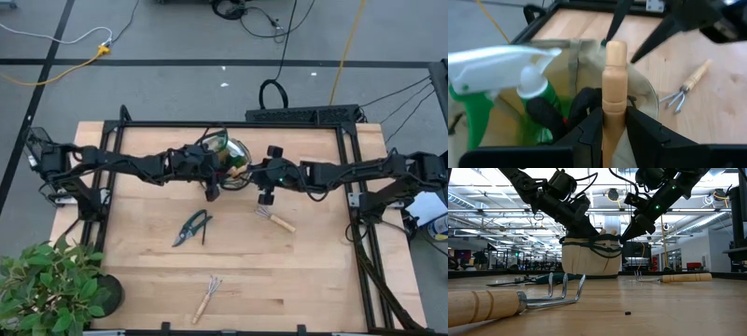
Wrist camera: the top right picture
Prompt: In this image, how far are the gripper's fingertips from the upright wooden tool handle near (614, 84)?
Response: 1 inch.

